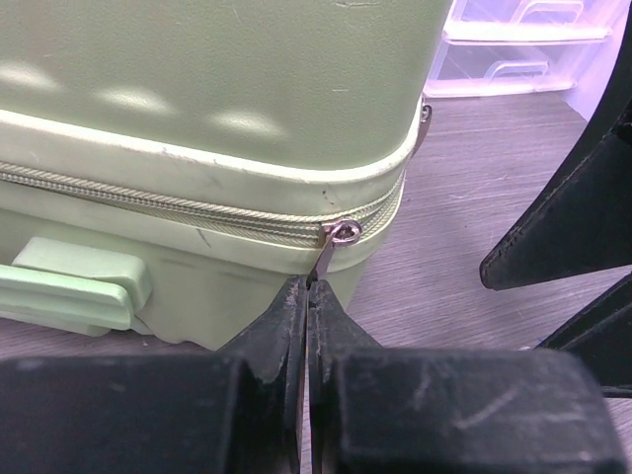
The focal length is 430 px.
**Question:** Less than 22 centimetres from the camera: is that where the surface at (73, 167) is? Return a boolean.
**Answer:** true

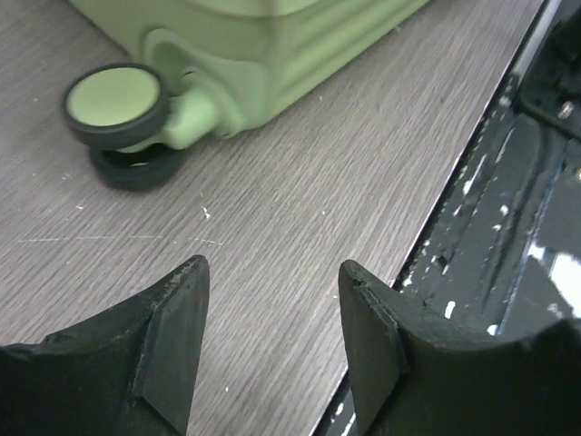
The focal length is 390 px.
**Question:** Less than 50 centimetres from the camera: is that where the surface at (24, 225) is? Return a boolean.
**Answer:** true

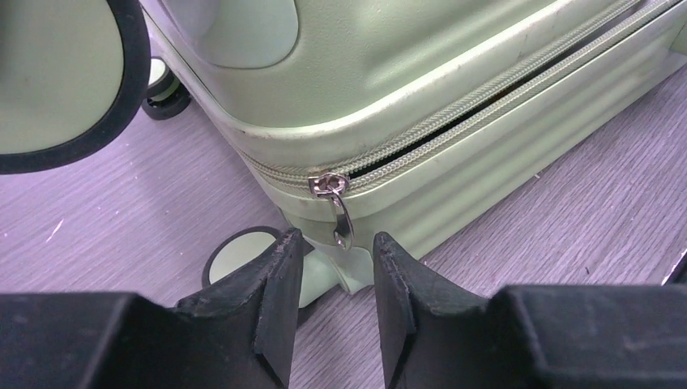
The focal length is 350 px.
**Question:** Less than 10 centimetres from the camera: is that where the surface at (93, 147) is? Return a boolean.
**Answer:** true

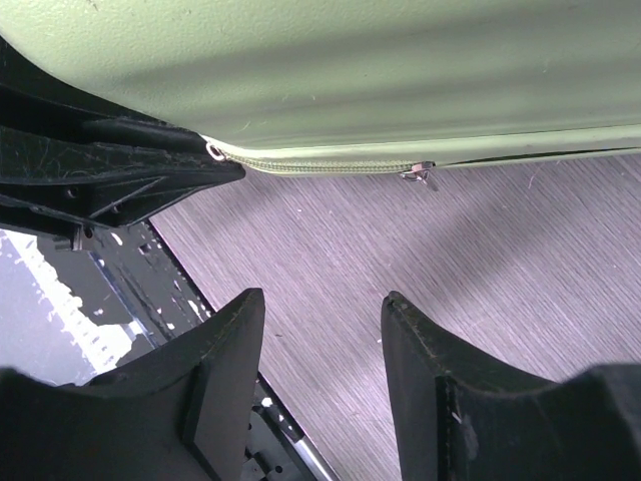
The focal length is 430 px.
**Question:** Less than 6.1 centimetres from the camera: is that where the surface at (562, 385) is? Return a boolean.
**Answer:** true

